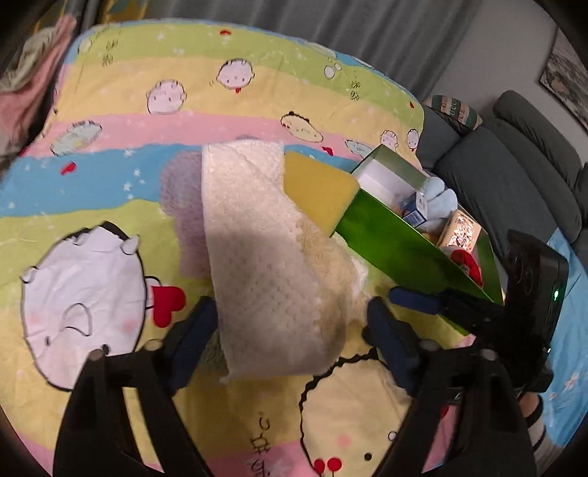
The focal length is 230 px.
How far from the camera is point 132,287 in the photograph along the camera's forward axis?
0.470ft

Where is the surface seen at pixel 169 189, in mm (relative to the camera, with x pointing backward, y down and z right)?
(-116, -30, -74)

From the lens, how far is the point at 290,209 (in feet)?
0.450

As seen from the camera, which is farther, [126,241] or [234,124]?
[234,124]

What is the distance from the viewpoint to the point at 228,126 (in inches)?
13.21

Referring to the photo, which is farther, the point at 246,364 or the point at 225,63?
the point at 225,63

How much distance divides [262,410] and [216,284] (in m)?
0.098

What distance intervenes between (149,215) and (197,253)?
0.103m

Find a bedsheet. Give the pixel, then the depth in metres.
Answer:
(228,109), 0.361 metres

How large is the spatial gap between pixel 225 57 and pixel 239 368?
47.7 centimetres

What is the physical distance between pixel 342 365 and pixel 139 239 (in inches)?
8.19

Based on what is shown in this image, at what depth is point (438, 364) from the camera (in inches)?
2.25

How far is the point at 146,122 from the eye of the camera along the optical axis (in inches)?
10.81

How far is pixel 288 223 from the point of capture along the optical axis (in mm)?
134

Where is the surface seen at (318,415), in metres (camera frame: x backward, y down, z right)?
(-0.132, 0.133, 0.018)

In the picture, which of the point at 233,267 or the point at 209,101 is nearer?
the point at 233,267

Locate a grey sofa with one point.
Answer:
(515, 172)

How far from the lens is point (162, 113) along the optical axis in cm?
30.0

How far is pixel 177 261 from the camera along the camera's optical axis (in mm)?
174
